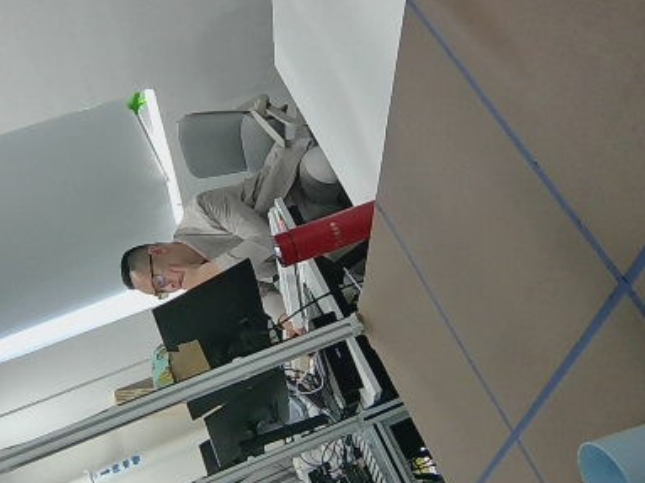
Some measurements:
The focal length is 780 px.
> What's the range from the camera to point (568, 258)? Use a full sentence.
Point (568, 258) sits 29.3 inches from the camera.
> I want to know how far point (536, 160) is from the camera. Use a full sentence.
Point (536, 160) appears at a camera distance of 29.1 inches.
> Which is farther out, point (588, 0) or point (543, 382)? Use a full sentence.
Between point (588, 0) and point (543, 382), the greater distance from the camera belongs to point (543, 382).
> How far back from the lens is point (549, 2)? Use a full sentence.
From where the picture was taken, point (549, 2) is about 25.0 inches away.
